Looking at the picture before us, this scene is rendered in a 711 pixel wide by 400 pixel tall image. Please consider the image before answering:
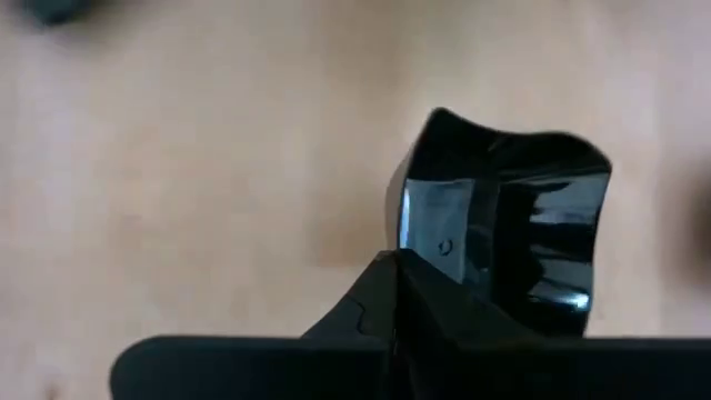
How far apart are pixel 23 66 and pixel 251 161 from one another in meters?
0.113

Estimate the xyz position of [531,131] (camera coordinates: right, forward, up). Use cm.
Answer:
(9.3, 19.0, 3.8)

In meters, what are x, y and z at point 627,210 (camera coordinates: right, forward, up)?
(0.147, 0.193, -0.005)

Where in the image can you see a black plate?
(506,223)

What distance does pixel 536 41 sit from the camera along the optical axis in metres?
0.193

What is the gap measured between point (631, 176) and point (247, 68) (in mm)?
212

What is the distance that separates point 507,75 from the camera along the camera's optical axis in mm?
191

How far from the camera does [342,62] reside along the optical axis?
7.17 inches

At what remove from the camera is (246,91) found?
0.176 m

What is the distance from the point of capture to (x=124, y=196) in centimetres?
16.8

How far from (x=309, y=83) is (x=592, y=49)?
15.7 cm

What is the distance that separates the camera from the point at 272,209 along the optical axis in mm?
174

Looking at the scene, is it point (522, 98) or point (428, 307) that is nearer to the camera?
point (428, 307)

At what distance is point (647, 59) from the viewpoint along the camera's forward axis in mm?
199

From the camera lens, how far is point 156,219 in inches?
6.63

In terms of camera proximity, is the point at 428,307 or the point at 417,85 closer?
the point at 428,307

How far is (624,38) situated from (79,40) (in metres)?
0.284

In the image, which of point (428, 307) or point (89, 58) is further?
point (89, 58)
